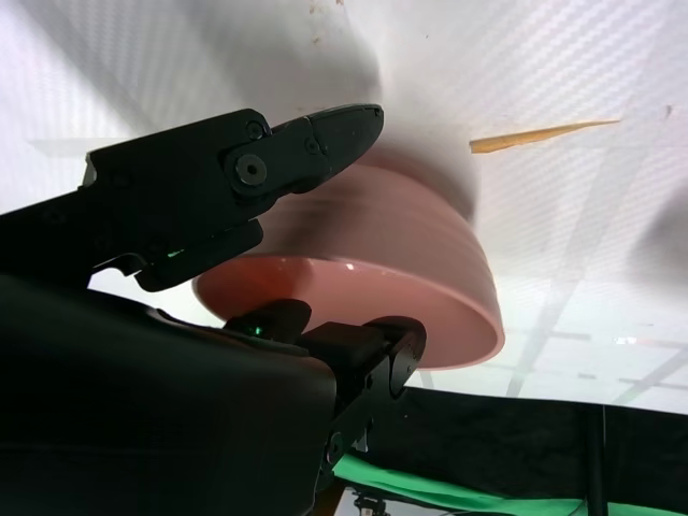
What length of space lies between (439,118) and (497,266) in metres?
0.11

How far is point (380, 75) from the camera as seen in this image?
135 millimetres

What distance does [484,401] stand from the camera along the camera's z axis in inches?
27.61

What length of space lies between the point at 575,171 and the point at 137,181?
0.15m

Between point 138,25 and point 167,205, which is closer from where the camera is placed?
point 167,205

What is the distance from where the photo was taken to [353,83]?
0.14 m

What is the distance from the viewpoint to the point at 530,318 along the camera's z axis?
0.28m

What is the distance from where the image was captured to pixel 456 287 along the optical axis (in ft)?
0.41

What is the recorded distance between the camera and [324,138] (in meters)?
0.10

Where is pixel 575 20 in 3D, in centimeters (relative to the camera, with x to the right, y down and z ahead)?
(6.0, -6.3, 11.0)

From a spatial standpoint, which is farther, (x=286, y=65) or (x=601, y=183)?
(x=601, y=183)

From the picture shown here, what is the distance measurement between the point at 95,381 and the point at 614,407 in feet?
2.45

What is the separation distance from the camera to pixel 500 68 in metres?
0.12

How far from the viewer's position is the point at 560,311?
26.0 centimetres

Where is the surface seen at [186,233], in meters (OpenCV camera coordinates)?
(-0.030, -0.005, 0.080)

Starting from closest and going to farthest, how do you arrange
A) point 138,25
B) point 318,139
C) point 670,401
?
point 318,139 < point 138,25 < point 670,401

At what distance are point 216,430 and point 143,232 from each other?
0.120ft

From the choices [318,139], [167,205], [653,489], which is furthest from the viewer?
[653,489]

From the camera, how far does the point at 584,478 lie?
612 millimetres

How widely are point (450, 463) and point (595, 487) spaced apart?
0.20 metres

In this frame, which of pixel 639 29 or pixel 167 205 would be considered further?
pixel 639 29

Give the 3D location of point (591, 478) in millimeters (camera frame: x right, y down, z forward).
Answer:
(354, 315, 606)
